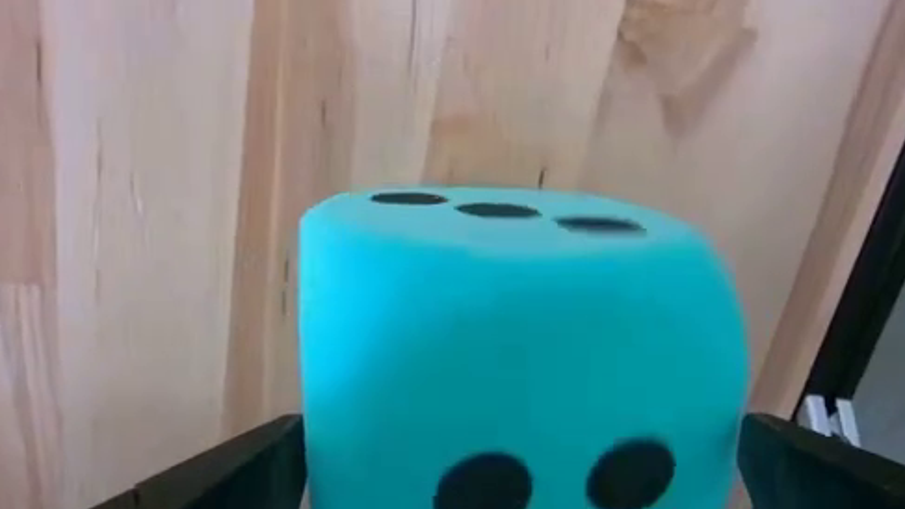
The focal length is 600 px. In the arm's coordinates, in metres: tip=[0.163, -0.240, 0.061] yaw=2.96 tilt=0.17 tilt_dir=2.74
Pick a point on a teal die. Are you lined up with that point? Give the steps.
Teal die: at (515, 383)
Going straight down, the gripper lands at: (529, 434)
Gap right in the picture ≈ -0.006 m
Gap up in the picture ≈ 0.017 m
Picture right, in the arm's axes = (cos(yaw), sin(yaw)) = (cos(2.96), sin(2.96)) = (-0.984, 0.181)
Picture up, in the arm's axes = (-sin(yaw), cos(yaw)) = (-0.181, -0.984)
Move = gap right · picture right + gap up · picture up = -0.006 · (-0.984, 0.181) + 0.017 · (-0.181, -0.984) = (0.003, -0.018) m
New position = tip + move = (0.163, -0.240) + (0.003, -0.018) = (0.166, -0.258) m
Distance to move = √(0.003² + (-0.018)²) = 0.018 m
Lined up (within 0.02 m)? 0.018 < 0.02, so yes
